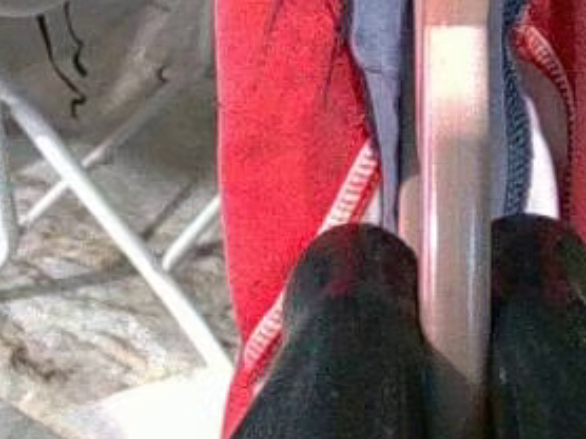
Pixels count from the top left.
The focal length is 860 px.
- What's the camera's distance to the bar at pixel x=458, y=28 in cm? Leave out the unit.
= 7.9
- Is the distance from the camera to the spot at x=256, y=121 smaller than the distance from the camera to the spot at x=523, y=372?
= no
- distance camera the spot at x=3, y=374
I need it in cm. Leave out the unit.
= 106.0
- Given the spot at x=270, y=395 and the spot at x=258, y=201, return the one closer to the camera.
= spot at x=270, y=395
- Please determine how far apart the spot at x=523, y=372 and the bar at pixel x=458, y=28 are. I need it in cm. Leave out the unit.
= 3.2
